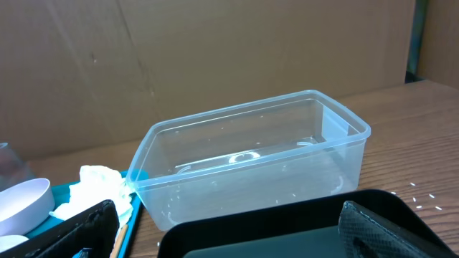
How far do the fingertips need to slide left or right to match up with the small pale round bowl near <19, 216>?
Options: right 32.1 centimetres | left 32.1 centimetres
left 32.1 centimetres
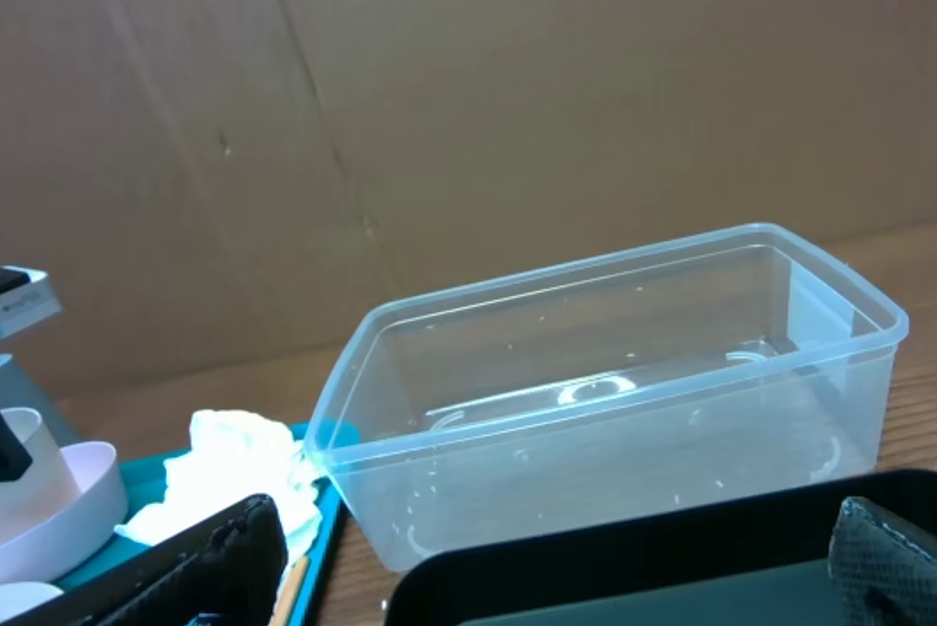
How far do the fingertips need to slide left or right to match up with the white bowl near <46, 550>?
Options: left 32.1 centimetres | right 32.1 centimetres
left 32.1 centimetres
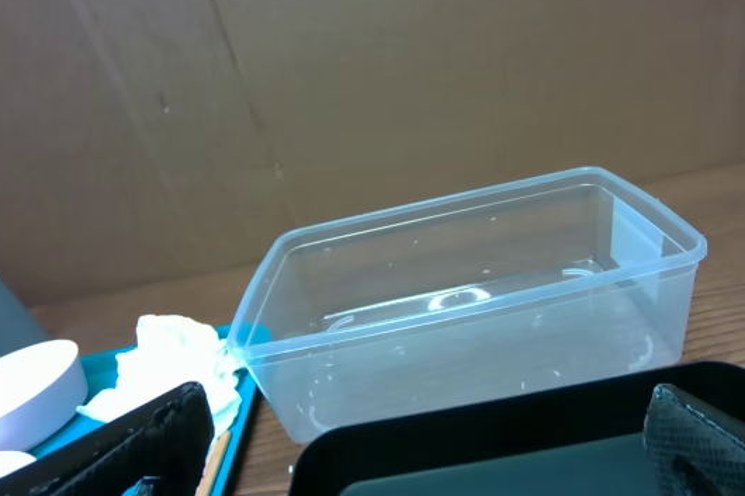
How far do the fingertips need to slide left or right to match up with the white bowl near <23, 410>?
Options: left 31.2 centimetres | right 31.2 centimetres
left 31.2 centimetres
